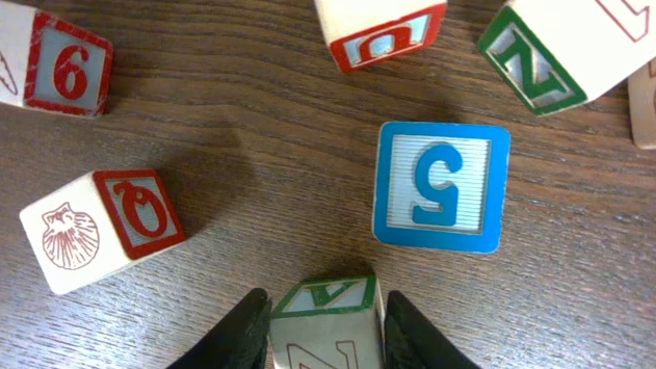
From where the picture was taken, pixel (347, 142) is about 12 cm away.
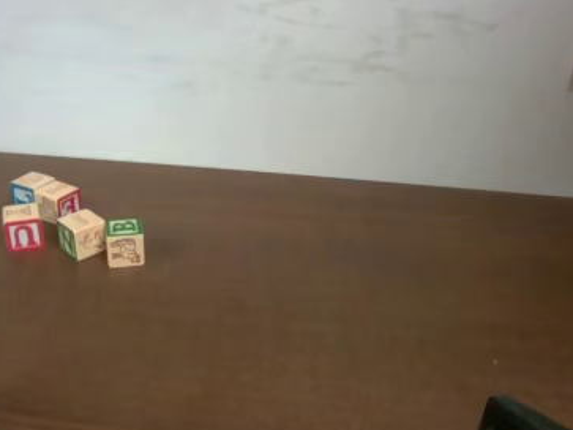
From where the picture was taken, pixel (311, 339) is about 37 cm away.
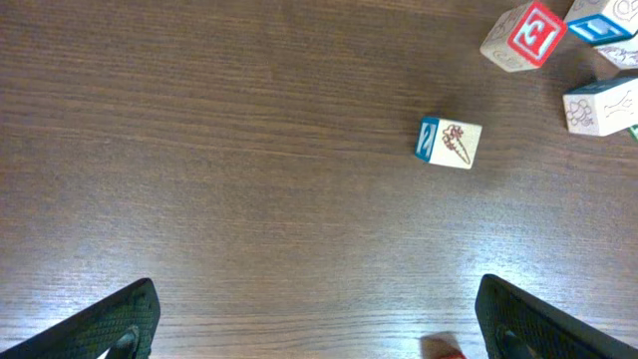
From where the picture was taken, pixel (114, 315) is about 8 cm away.
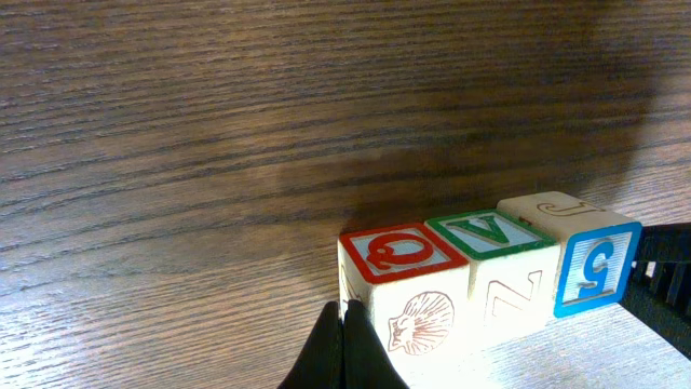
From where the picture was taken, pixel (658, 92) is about 13 cm away.
